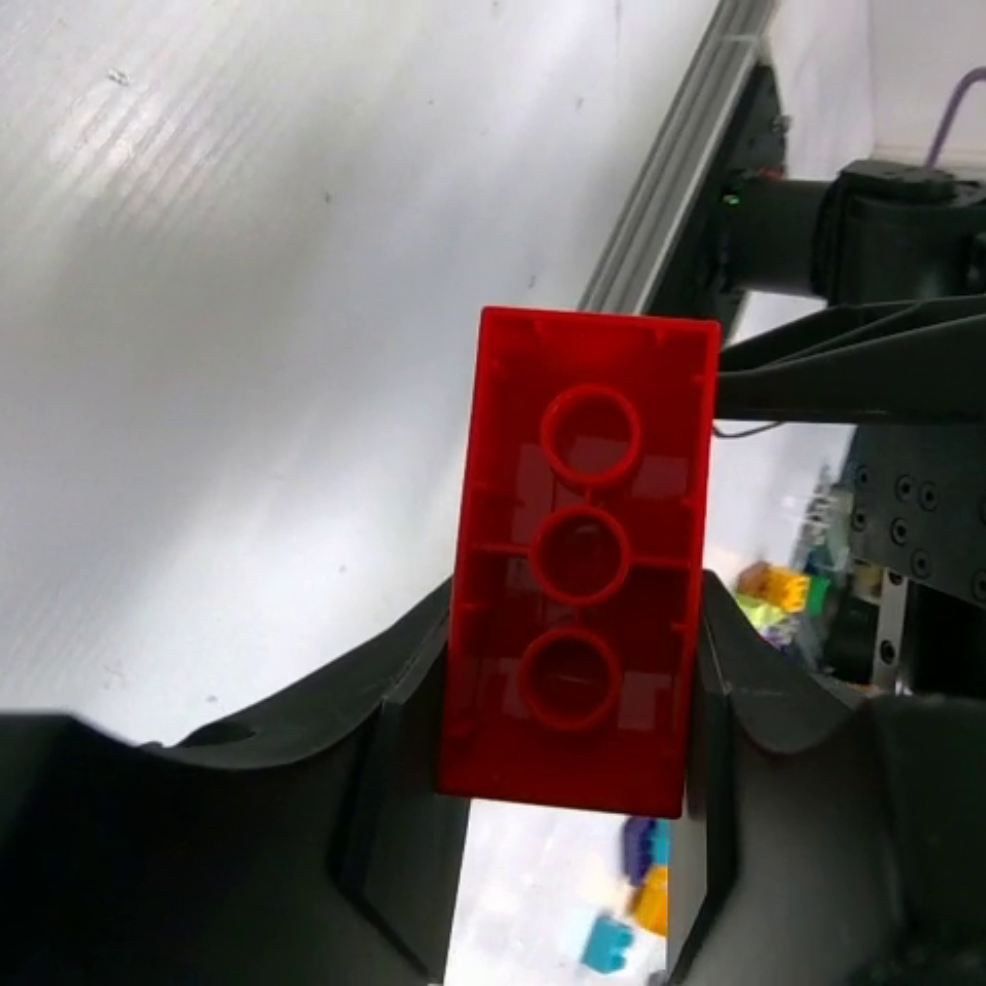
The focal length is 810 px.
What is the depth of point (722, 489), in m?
0.59
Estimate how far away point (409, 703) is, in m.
0.09
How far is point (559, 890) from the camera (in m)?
0.50
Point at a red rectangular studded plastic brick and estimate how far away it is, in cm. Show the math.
Position in the image: (576, 604)
Edges: (559, 804), (598, 315)
Apparent size = √((598 − 559)² + (804 − 315)²) = 491 px
Real size ≈ 6.5 cm
Distance from the camera = focal length × real size / apparent size = 810 × 6.5 / 491 = 10.7 cm
